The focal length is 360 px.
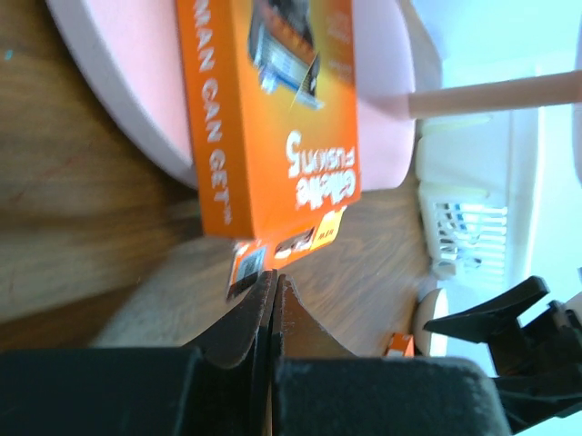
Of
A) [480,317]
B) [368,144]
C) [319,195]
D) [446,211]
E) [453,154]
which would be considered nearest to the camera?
[319,195]

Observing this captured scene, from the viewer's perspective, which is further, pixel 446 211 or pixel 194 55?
pixel 446 211

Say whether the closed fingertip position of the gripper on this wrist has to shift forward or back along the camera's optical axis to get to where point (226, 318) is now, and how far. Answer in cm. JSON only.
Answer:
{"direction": "back", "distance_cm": 5.5}

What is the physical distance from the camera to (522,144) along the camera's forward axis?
0.44m

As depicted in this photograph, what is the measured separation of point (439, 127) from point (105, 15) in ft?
1.68

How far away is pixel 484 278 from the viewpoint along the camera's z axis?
659mm

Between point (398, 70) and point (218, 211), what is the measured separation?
0.31 m

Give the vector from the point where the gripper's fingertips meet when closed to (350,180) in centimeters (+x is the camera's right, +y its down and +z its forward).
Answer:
(3.6, -4.6, 3.7)

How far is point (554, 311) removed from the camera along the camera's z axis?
33.6cm

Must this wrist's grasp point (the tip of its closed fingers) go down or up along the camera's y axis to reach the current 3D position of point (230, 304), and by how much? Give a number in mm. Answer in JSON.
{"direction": "down", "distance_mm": 20}

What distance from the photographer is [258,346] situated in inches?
3.04

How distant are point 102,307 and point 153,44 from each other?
9.1 centimetres

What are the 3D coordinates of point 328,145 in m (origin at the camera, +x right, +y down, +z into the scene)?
(0.015, -0.035, 0.163)

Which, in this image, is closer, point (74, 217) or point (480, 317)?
point (74, 217)

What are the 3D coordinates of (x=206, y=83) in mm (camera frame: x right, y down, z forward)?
(-29, -44, 112)

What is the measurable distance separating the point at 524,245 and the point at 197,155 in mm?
542

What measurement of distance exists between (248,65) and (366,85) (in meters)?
0.19

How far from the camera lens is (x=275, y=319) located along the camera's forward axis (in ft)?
0.31

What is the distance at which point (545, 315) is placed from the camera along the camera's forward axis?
34.9 centimetres

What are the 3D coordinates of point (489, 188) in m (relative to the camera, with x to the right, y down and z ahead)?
(0.266, -0.045, 0.486)

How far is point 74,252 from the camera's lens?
0.12 m

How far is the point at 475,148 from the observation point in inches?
19.04

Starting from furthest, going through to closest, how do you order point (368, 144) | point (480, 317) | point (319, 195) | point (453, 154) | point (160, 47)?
point (453, 154) > point (480, 317) > point (368, 144) > point (319, 195) > point (160, 47)

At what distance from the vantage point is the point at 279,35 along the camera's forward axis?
12.7cm

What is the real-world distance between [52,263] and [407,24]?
52.7 centimetres

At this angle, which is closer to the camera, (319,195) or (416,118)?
(319,195)

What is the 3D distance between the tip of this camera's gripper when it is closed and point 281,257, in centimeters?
1.1
